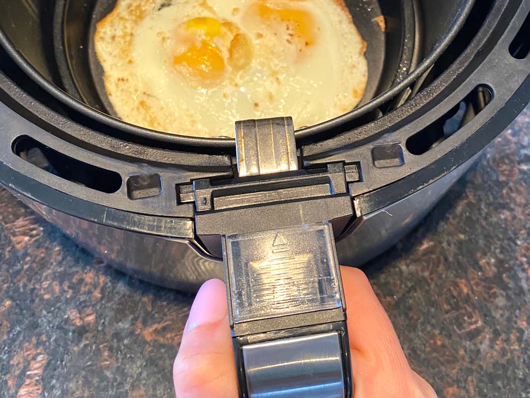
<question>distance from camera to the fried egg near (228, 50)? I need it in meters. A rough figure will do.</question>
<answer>About 0.44 m.</answer>
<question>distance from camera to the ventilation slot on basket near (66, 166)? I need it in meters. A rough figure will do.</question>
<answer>About 0.32 m.</answer>
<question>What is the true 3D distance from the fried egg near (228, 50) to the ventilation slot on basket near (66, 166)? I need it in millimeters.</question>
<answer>About 146 mm.</answer>
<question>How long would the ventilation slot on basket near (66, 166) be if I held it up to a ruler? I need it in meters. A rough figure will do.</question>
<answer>About 0.05 m.</answer>
